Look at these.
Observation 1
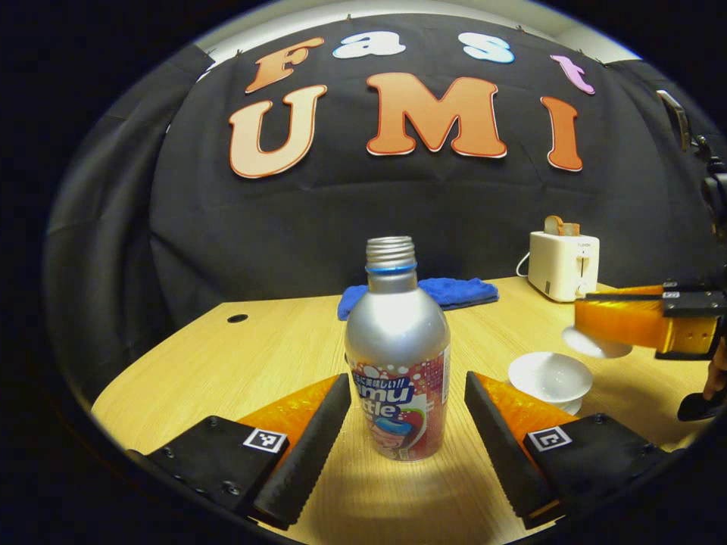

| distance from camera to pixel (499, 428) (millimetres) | 71 |
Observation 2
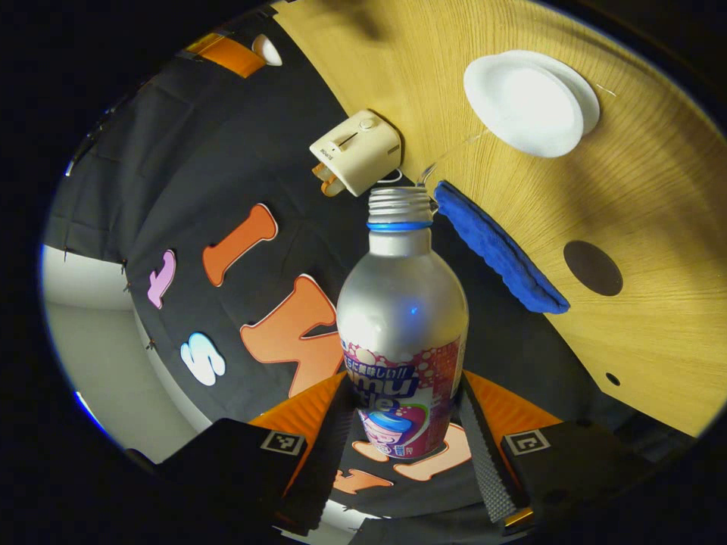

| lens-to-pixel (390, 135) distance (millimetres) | 402 |
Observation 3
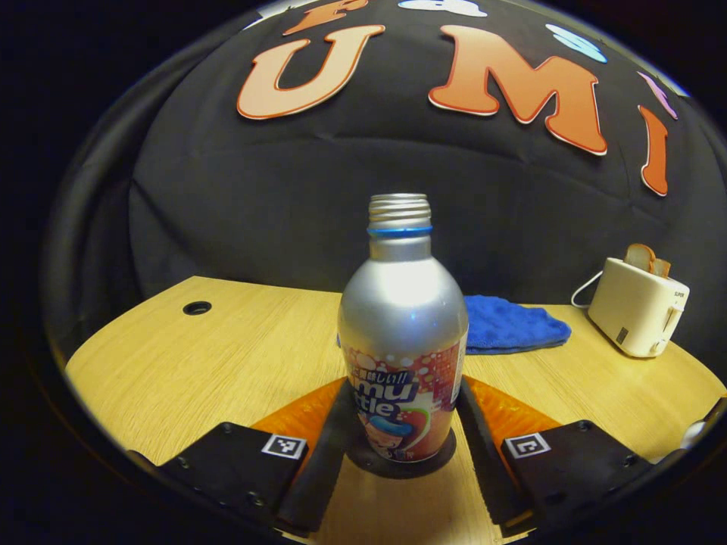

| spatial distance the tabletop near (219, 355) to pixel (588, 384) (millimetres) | 466 |
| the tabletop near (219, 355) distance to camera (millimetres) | 239 |
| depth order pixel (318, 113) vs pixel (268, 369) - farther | pixel (318, 113) |
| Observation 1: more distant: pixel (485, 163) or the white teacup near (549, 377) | pixel (485, 163) |
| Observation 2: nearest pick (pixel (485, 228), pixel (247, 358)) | pixel (485, 228) |
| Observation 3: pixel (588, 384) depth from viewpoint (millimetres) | 174 |
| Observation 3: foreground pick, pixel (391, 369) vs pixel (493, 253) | pixel (391, 369) |
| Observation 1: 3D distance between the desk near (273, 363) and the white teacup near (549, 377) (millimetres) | 346 |
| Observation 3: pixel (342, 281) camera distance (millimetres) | 442 |
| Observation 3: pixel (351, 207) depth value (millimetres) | 388 |
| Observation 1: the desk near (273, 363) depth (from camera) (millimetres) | 321 |
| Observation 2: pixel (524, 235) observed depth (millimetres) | 317 |
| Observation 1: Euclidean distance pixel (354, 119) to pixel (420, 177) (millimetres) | 254 |
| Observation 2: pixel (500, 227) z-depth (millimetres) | 377 |
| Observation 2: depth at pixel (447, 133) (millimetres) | 275 |
